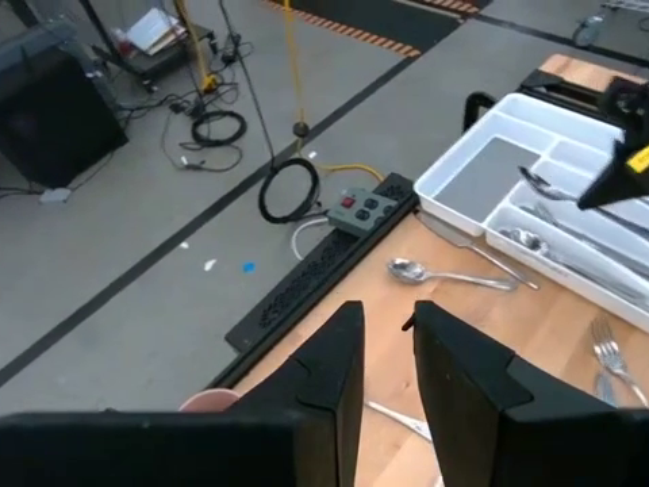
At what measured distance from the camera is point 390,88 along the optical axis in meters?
2.32

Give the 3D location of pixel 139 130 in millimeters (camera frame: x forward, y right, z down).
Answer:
(2459, -1006, -618)

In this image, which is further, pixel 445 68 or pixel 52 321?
pixel 445 68

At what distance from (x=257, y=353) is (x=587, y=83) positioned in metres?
0.79

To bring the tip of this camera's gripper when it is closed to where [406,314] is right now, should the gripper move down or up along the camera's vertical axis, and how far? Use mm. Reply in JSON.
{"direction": "down", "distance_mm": 76}

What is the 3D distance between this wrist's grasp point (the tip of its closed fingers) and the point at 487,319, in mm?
505

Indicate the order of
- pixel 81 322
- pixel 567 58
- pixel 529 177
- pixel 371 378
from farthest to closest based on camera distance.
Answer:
pixel 81 322 > pixel 567 58 > pixel 529 177 > pixel 371 378

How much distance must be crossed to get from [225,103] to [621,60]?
210.3 centimetres

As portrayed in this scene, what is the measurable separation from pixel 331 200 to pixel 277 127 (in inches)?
24.39

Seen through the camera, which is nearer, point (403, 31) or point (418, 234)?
point (418, 234)

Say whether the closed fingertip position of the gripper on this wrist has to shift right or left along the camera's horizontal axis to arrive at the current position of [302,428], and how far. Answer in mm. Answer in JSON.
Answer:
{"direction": "left", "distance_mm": 19}

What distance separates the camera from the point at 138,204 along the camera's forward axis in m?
2.09

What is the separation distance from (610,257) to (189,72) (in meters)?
2.69

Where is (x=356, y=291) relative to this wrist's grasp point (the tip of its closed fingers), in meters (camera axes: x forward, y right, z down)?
(0.516, 0.030, 0.048)

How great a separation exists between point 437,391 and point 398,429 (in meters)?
0.46

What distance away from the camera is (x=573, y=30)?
2.37 metres

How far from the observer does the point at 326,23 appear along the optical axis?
286.0 centimetres

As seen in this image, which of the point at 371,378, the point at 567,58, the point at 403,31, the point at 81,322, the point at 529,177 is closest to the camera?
the point at 371,378

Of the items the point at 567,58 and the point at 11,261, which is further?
the point at 11,261

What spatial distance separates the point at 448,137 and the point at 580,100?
1.27 meters

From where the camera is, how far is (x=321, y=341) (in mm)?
80

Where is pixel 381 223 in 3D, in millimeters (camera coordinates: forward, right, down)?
(676, 90, -30)

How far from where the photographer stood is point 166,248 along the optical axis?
188.7 cm

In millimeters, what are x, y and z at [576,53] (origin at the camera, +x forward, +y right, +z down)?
(2248, 1348, -1015)

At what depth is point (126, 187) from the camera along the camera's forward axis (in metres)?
2.18

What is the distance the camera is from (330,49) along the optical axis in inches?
104.63

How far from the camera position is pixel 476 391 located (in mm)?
67
